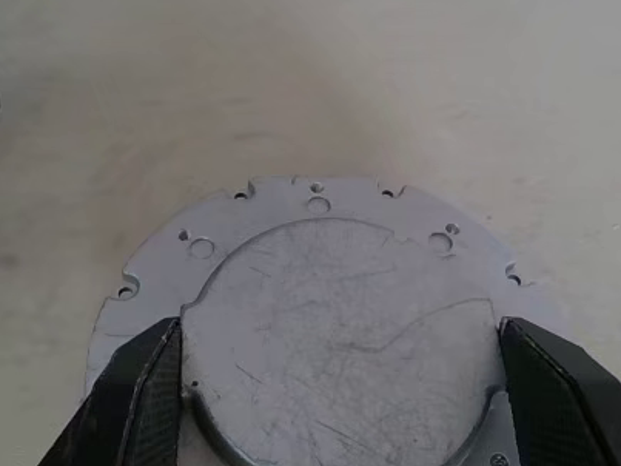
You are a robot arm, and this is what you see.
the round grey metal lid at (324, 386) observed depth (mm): 99
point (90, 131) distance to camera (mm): 207
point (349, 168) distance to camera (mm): 196
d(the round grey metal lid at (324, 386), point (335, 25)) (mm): 193
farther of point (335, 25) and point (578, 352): point (335, 25)
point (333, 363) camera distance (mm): 102
